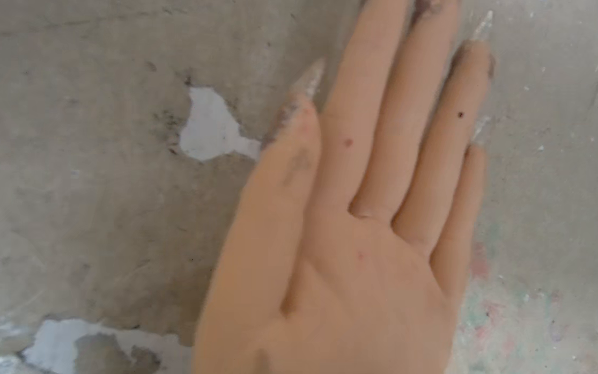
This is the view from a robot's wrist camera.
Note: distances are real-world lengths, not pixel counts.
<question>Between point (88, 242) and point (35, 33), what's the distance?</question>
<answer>Around 2.1in.</answer>
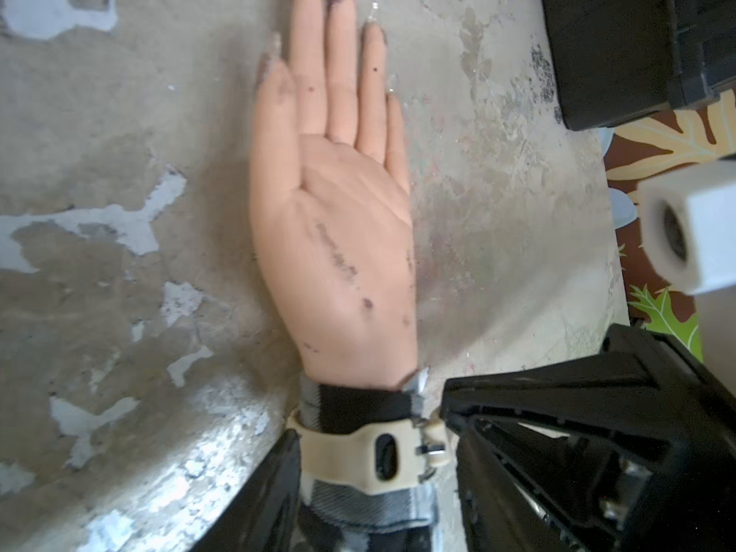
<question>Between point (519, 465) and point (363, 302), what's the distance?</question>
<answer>Around 3.7in.</answer>
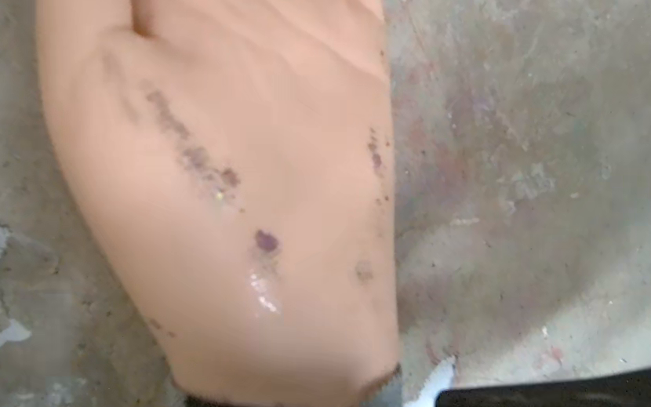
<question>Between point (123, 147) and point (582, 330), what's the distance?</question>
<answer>Around 7.3in.</answer>
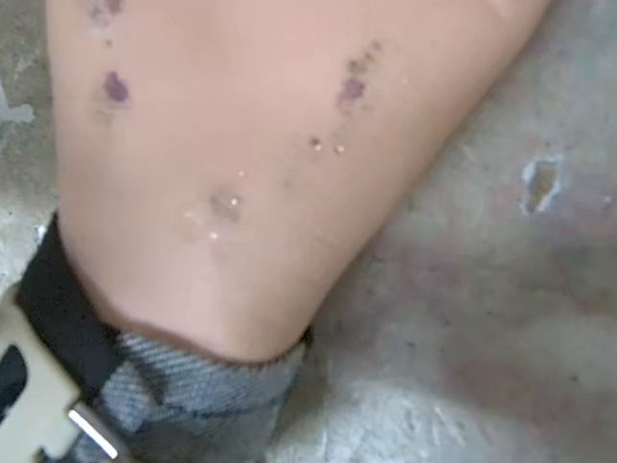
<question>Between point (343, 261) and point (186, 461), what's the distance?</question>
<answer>Around 1.6in.</answer>
